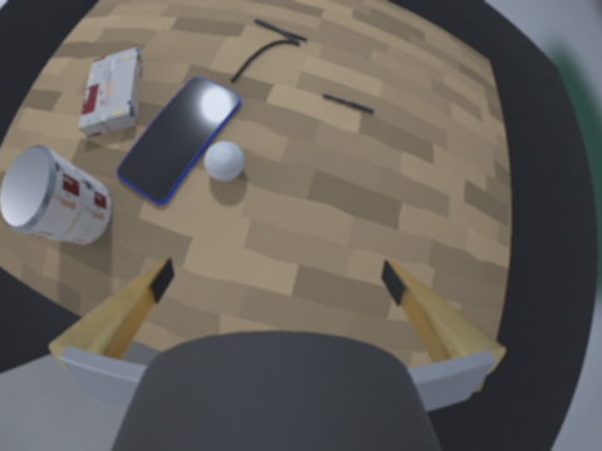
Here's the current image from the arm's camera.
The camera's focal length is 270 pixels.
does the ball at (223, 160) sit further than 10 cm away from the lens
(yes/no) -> yes
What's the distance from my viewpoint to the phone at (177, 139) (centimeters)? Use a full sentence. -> In this image, the depth of the phone at (177, 139) is roughly 26 cm.
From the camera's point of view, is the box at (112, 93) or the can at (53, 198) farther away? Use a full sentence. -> Depth comparison of the can at (53, 198) and the box at (112, 93): the farther is the box.
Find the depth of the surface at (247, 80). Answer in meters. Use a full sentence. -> The surface at (247, 80) appears at a camera distance of 0.29 m.
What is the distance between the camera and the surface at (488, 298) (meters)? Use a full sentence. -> Relative to the camera, the surface at (488, 298) sits at a depth of 0.32 m.
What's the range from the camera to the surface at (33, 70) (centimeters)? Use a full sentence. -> The surface at (33, 70) sits 102 cm from the camera.
